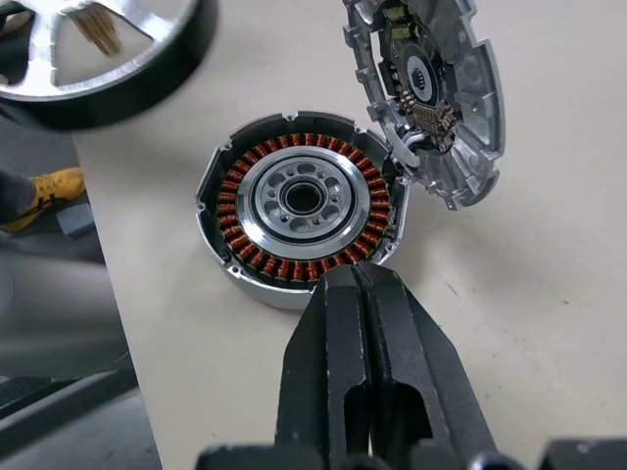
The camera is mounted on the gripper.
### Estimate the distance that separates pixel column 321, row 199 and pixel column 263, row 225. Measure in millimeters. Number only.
28

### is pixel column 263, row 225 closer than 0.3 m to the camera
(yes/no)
yes

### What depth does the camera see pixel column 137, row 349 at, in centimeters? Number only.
16.7

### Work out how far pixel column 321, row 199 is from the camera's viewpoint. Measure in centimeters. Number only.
16.5

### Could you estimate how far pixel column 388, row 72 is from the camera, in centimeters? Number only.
15.3

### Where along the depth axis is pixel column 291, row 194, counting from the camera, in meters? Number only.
0.168

